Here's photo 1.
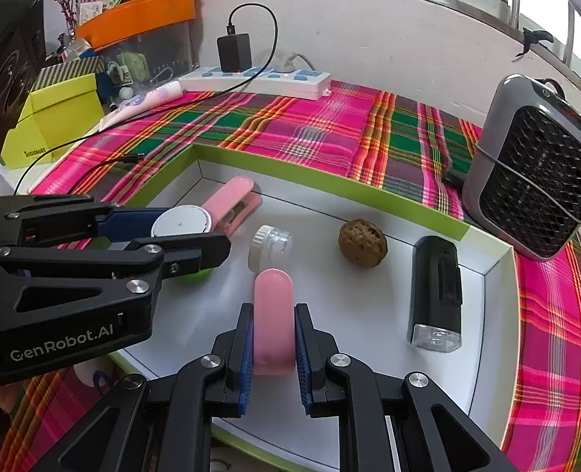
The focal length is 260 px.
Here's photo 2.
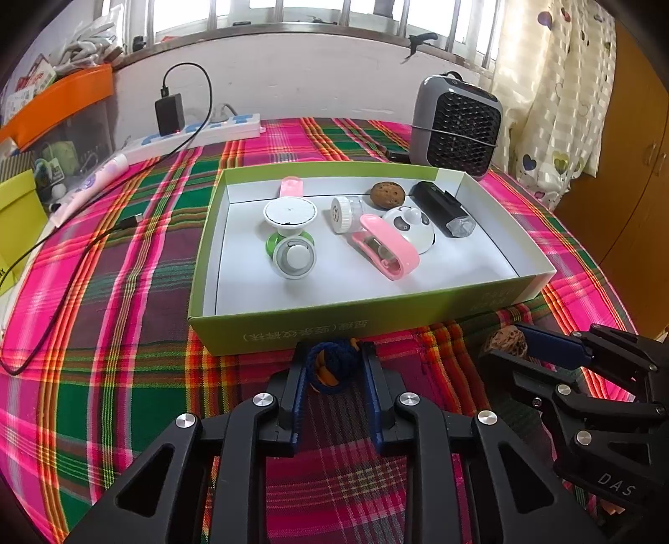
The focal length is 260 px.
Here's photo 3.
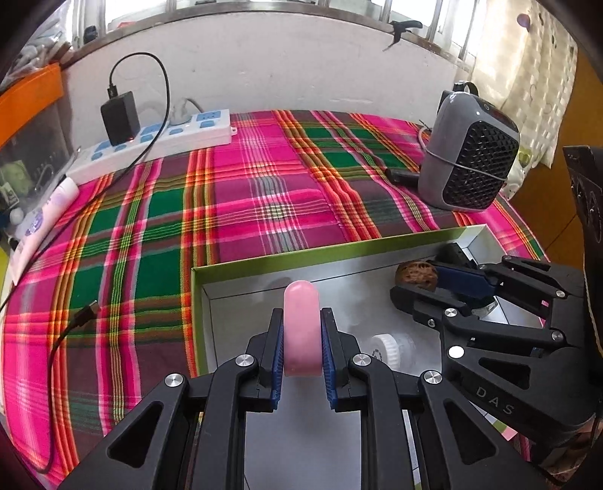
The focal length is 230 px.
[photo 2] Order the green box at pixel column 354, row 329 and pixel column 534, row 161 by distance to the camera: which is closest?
the green box at pixel column 354, row 329

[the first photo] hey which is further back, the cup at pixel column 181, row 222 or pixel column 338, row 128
pixel column 338, row 128

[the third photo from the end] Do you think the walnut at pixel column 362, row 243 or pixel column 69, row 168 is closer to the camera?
the walnut at pixel column 362, row 243

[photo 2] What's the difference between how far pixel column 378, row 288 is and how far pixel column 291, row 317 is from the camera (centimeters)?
5.8 cm

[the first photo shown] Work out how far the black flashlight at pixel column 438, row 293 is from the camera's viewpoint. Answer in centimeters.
11.7 cm

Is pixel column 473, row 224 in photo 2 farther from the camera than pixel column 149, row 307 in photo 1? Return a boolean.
true

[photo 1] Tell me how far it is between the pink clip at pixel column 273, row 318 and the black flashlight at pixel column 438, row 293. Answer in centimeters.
8.6 cm

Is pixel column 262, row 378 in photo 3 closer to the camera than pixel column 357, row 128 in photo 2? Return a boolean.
true

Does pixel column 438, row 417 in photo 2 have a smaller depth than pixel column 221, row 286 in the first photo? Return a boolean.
true

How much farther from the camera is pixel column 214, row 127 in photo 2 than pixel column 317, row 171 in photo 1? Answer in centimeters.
15.5 cm

